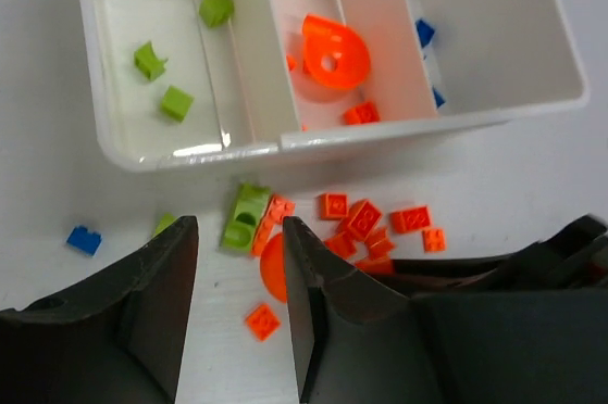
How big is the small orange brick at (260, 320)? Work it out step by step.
True span ≈ 1.8 cm
Edge pixels: (252, 311), (272, 332)
Span in the image = √((272 - 252)² + (332 - 311)²) = 29 px
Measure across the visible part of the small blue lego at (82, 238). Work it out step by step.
True span ≈ 1.6 cm
Edge pixels: (70, 232), (98, 247)
Span in the image = √((98 - 70)² + (247 - 232)²) = 32 px
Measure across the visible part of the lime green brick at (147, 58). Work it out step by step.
True span ≈ 1.9 cm
Edge pixels: (139, 49), (162, 74)
Span in the image = √((162 - 139)² + (74 - 49)²) = 34 px
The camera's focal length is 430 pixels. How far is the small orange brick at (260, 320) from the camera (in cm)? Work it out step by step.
Depth = focal length · true span / span in the image = 430 · 1.8 / 29 = 26.7 cm
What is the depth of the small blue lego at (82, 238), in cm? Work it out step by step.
Depth = focal length · true span / span in the image = 430 · 1.6 / 32 = 21.5 cm
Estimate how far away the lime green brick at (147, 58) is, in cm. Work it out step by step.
Depth = focal length · true span / span in the image = 430 · 1.9 / 34 = 24.0 cm
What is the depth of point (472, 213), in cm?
32.0
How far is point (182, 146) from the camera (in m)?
0.257
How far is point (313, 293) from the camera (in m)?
0.083
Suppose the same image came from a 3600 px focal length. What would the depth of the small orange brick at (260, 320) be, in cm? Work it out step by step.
Depth = focal length · true span / span in the image = 3600 · 1.8 / 29 = 223.4 cm
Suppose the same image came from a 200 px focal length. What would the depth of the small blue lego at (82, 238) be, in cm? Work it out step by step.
Depth = focal length · true span / span in the image = 200 · 1.6 / 32 = 10.0 cm
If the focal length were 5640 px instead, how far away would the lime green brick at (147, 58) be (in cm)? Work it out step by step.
Depth = focal length · true span / span in the image = 5640 · 1.9 / 34 = 315.2 cm
